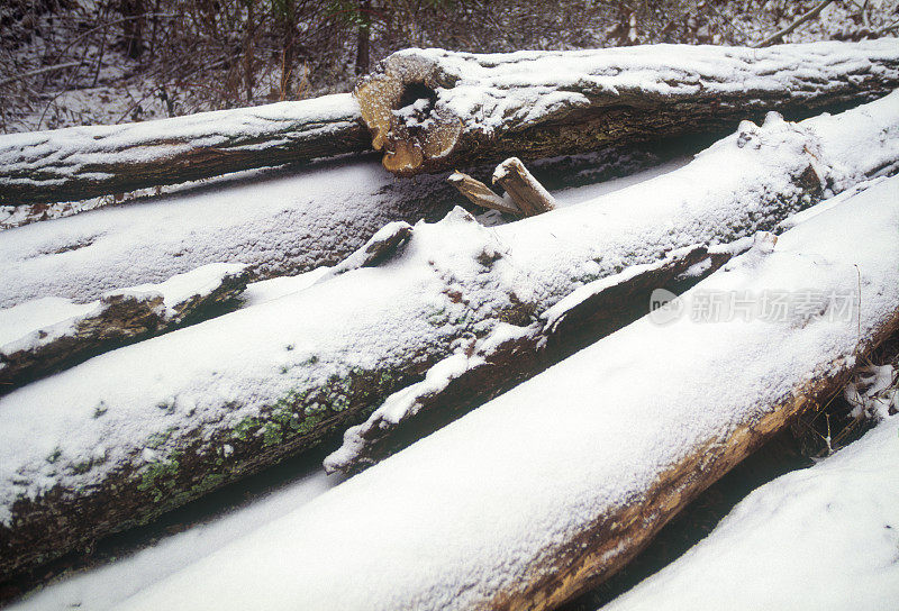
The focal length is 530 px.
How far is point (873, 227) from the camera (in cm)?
142.9
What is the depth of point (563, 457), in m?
0.975
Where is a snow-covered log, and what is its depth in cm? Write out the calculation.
Position in the image: (514, 357)
Endpoints: (325, 462), (763, 233)
Apparent size = √((763 - 325)² + (462 - 233)²) = 494 px
Physical size ≈ 120.0 cm
Distance from the camera = focal length × physical size / apparent size = 530 × 120.0 / 494 = 128.7 cm
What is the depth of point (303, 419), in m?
1.147
